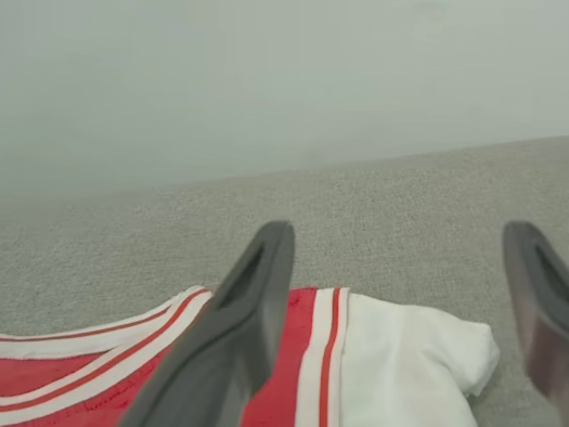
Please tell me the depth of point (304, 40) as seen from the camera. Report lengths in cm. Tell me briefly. From where the picture was taken, point (304, 40) is about 54 centimeters away.
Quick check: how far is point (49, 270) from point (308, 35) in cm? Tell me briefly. The Euclidean distance from point (49, 270) to point (308, 35) measures 33 centimeters.
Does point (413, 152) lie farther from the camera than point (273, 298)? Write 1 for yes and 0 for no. 1
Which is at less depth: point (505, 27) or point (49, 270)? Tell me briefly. In the comparison between point (505, 27) and point (49, 270), the closer to the camera is point (49, 270).
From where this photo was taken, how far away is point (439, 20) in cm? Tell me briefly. Seen from the camera, point (439, 20) lies at a depth of 52 centimeters.
